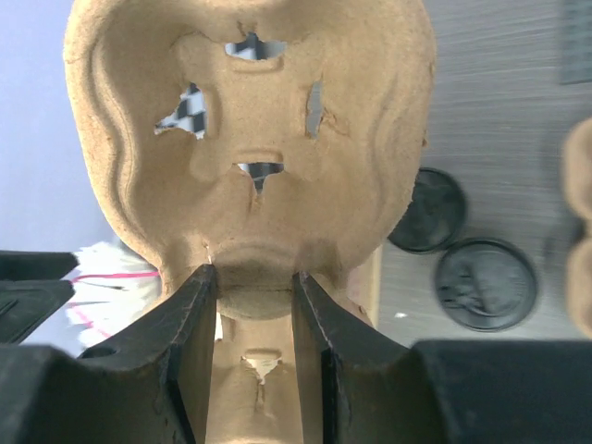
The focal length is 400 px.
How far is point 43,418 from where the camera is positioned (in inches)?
1.43

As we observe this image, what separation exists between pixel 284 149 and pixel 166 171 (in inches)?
1.85

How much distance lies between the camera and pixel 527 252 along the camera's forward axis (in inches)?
18.57

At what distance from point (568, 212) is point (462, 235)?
107 millimetres

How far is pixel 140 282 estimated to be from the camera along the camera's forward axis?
50.8 centimetres

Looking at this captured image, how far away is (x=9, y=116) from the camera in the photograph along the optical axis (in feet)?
2.204

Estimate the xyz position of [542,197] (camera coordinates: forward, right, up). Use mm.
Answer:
(467, 273, 27)

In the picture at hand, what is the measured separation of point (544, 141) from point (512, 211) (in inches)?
3.30

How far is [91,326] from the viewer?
513mm

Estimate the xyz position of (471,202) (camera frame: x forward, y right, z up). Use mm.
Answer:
(502, 211, 24)

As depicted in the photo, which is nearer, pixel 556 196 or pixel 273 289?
pixel 273 289

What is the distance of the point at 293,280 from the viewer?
142 millimetres

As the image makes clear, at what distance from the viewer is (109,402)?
4.6cm

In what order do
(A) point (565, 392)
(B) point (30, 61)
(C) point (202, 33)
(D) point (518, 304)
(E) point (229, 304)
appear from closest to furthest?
(A) point (565, 392)
(C) point (202, 33)
(E) point (229, 304)
(D) point (518, 304)
(B) point (30, 61)

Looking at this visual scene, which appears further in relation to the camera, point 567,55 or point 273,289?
point 567,55

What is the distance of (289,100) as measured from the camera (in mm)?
152

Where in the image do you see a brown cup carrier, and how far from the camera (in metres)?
[246,140], 0.157 metres

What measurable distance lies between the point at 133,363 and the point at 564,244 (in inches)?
19.92
